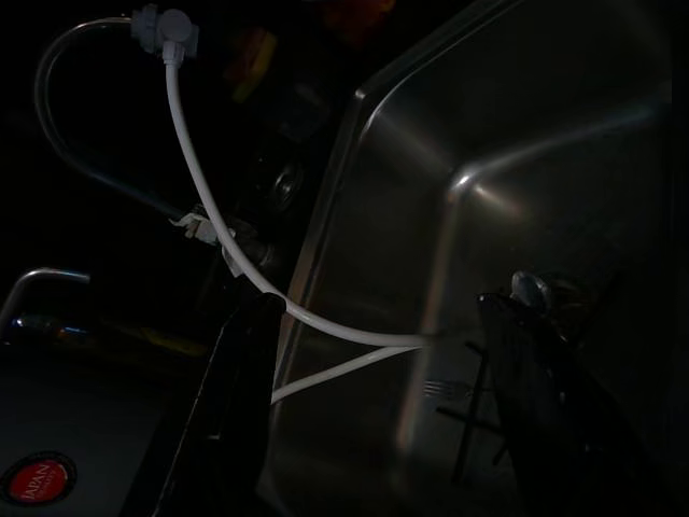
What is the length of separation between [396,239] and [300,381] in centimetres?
22.6

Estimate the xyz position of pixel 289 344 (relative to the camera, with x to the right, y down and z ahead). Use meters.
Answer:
(-0.060, 0.094, 0.464)

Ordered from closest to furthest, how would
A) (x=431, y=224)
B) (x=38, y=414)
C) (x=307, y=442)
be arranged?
(x=38, y=414)
(x=307, y=442)
(x=431, y=224)

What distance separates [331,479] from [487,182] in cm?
42.2

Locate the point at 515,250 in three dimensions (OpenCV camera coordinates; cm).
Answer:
(21.5, -0.9, 53.8)

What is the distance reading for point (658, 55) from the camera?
1.352ft

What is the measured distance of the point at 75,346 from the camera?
1.287 feet

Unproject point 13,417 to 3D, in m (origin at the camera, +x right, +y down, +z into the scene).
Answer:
(-0.241, 0.116, 0.310)

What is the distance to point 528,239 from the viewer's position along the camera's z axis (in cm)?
53.1

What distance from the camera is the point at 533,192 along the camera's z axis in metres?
0.546

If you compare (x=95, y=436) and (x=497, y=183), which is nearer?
(x=95, y=436)

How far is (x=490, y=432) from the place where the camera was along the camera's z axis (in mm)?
461

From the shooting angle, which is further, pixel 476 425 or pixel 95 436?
pixel 476 425

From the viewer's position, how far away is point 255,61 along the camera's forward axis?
53.9cm

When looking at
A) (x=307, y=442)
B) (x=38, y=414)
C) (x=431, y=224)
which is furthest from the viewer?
(x=431, y=224)

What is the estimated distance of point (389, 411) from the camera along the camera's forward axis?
52.1 cm

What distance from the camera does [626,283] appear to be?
435mm

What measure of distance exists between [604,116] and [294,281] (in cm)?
40.5

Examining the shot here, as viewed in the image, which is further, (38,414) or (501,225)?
(501,225)

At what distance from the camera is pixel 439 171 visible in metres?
0.607

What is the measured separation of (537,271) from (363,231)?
216mm

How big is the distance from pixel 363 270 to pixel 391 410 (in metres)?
0.175

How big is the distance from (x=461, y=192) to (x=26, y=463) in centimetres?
55.1
